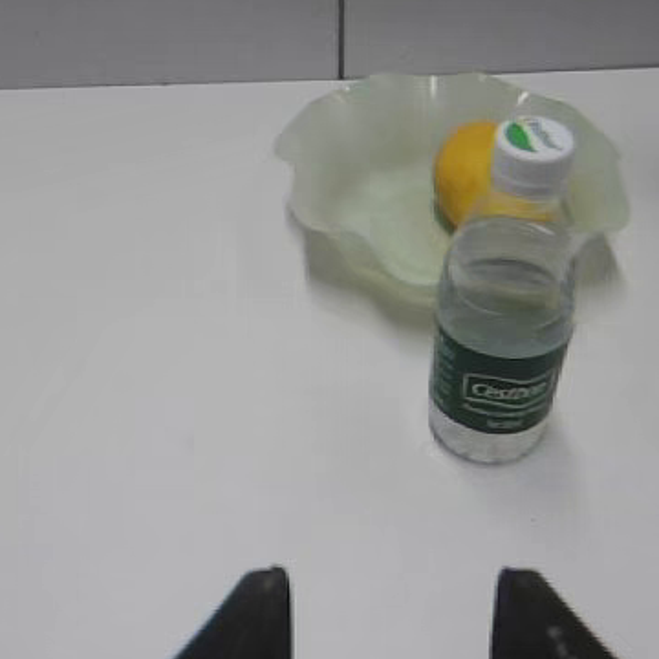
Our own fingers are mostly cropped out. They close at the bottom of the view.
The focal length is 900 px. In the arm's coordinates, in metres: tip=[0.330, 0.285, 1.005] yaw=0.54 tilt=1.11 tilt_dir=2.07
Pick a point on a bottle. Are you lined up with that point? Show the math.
Bottle: pixel (506, 284)
Going straight down, the gripper lands: below the image
Gap right in the image ≈ 0.062 m
Gap up in the image ≈ 0.226 m
Image right, in the arm's axes = (cos(yaw), sin(yaw)) = (cos(0.54), sin(0.54)) = (0.858, 0.514)
Image up, in the arm's axes = (-sin(yaw), cos(yaw)) = (-0.514, 0.858)
Move = gap right × image right + gap up × image up = 0.062 × (0.858, 0.514) + 0.226 × (-0.514, 0.858) = (-0.063, 0.226) m
Goal = tip + move = (0.330, 0.285) + (-0.063, 0.226) = (0.267, 0.511) m
Distance to move = √((-0.063)² + 0.226²) = 0.235 m
Lined up (within 0.02 m)? 0.235 ≥ 0.02, so no
